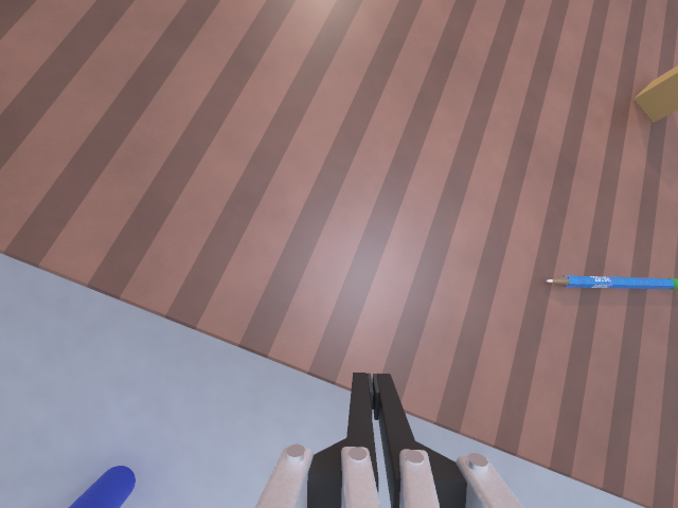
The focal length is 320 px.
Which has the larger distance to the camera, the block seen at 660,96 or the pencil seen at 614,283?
the block
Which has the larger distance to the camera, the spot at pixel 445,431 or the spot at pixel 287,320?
the spot at pixel 445,431
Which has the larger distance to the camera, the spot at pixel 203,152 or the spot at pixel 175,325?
the spot at pixel 175,325
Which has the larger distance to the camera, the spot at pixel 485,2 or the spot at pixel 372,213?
the spot at pixel 485,2
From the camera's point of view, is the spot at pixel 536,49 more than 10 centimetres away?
yes
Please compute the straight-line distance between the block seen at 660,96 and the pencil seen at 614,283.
around 19.8 centimetres
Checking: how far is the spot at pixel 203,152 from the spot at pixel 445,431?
around 119.2 centimetres
